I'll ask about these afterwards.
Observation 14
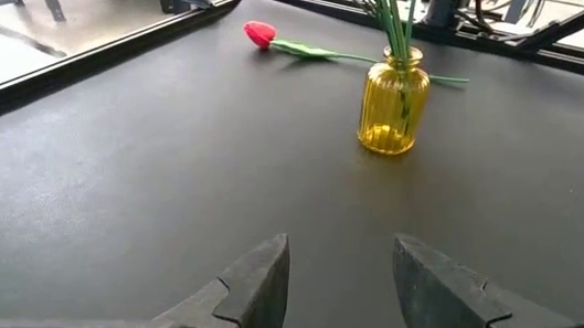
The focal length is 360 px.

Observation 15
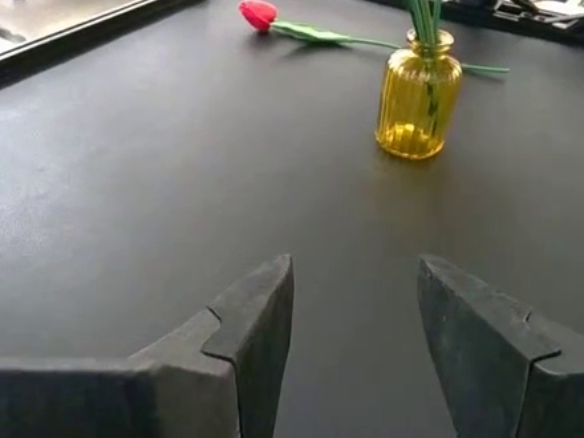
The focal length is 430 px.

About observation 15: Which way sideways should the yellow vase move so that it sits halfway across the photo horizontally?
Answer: Left.
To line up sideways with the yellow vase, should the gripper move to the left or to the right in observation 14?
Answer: Right.
